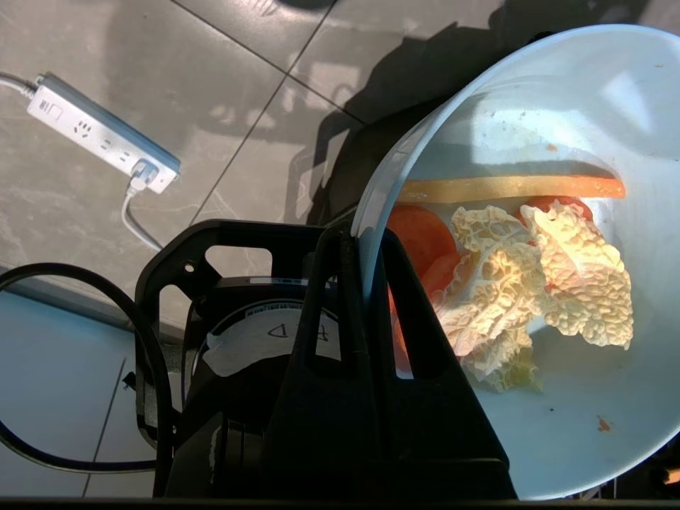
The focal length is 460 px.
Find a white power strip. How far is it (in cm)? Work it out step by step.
Location: (61, 107)
Endpoints: (91, 151), (114, 116)
Apparent span = √((114 − 91)² + (151 − 116)²) = 42 px
True span ≈ 6.1 cm
Depth = focal length × true span / apparent span = 460 × 6.1 / 42 = 66.8 cm
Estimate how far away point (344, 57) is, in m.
0.609
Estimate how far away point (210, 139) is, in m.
0.686
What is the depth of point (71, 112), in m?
0.618
